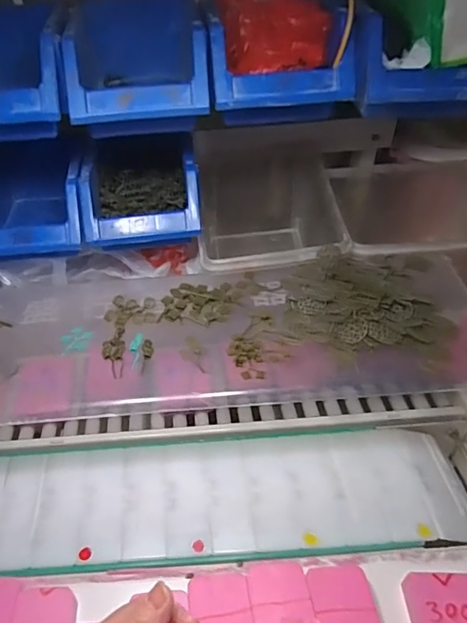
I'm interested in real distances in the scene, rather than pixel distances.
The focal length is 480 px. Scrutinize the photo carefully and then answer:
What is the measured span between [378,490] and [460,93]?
1.184 ft

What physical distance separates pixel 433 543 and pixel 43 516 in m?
0.338

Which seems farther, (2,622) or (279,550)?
(279,550)

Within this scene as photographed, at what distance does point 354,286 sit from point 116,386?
0.874 feet

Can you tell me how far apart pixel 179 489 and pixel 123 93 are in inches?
14.02

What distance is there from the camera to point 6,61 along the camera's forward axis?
0.538m

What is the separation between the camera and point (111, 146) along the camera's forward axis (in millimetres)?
625

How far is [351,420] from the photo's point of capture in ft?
1.670

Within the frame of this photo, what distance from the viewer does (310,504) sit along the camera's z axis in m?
0.425

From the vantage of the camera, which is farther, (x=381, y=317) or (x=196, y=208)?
(x=196, y=208)

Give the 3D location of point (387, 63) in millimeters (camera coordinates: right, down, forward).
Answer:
(132, -214, 465)

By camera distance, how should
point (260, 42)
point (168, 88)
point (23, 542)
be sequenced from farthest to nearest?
point (260, 42) > point (168, 88) > point (23, 542)

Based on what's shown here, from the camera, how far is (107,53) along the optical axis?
598mm

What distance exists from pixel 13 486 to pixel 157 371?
0.190m

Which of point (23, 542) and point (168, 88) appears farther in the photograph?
point (168, 88)

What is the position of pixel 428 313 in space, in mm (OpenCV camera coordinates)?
(180, 5, 476)

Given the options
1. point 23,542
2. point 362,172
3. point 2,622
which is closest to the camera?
point 2,622

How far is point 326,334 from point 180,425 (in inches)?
7.02

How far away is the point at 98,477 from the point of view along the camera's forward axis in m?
0.436

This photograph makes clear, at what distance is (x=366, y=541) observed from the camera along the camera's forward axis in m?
0.403

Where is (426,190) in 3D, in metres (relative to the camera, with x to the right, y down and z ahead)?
(0.257, -0.159, 0.708)

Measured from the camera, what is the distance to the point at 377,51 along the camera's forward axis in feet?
1.495

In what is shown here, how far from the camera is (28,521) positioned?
400 mm
